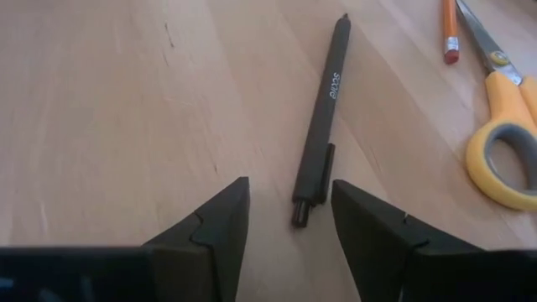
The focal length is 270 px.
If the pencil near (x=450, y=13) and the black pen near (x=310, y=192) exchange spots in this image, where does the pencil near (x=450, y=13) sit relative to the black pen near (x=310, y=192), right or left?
Left.

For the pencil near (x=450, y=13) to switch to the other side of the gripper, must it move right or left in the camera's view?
Left.

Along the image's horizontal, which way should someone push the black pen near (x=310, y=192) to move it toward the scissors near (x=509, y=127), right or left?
Right.

